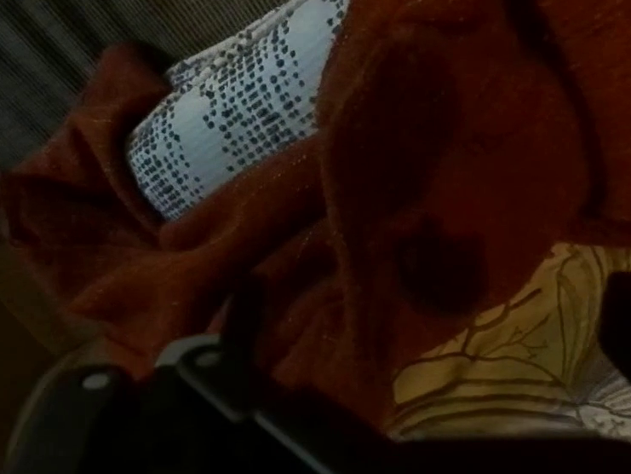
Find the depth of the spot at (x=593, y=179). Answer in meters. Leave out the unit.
0.321
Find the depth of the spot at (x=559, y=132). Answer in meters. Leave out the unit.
0.315
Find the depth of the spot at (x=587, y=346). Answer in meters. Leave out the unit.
0.328
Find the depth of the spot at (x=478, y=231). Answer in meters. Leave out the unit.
0.328
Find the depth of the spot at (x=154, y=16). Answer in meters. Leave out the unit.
0.558
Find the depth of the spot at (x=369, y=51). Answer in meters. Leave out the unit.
0.316
